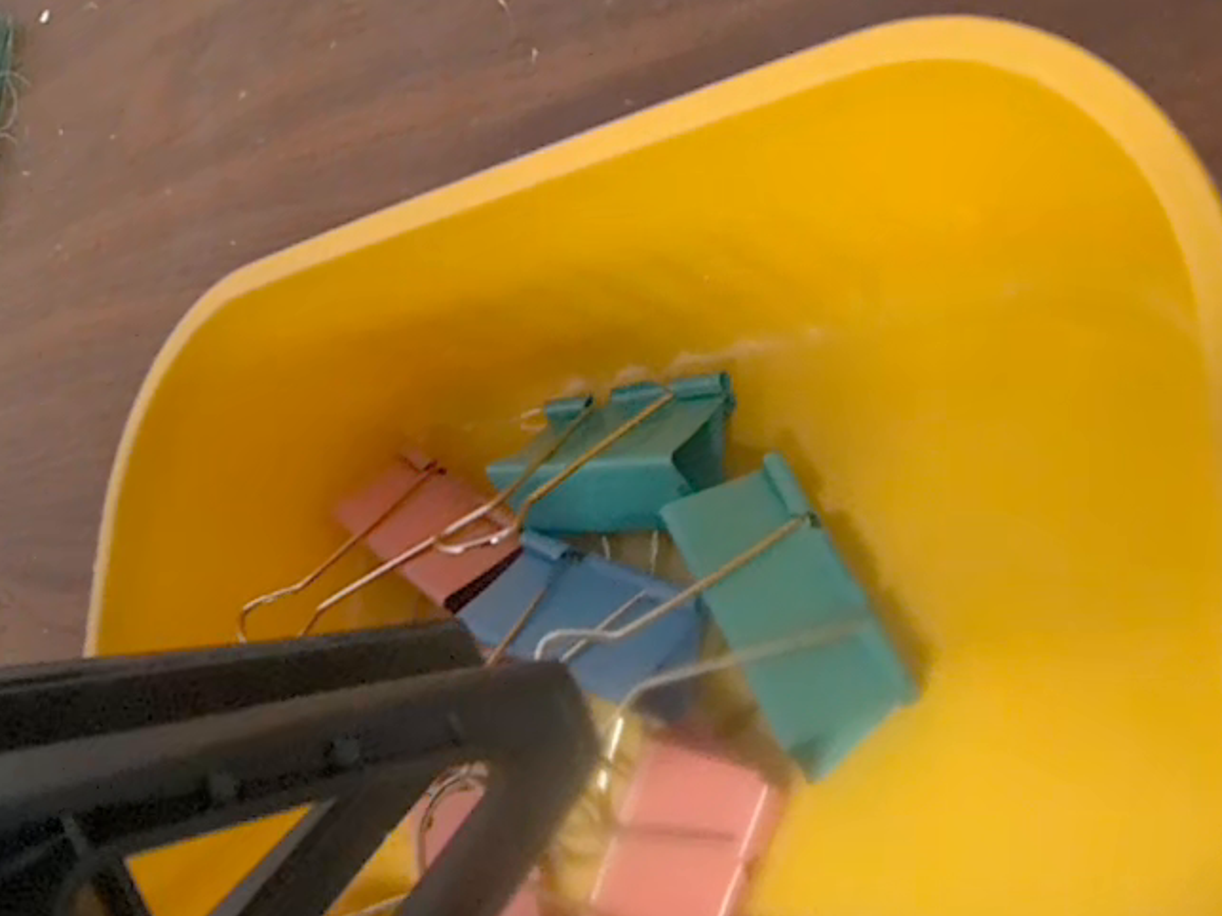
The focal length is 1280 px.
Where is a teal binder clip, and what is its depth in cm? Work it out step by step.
Location: (825, 671)
Edge pixels: (716, 485), (862, 739)
Size in pixels = √((862 - 716)² + (739 - 485)²) = 293 px
Actual size ≈ 5.2 cm
Depth = focal length · actual size / size in pixels = 1280 · 5.2 / 293 = 22.7 cm
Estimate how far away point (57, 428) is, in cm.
45.3
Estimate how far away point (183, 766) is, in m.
0.140
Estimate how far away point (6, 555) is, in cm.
45.8
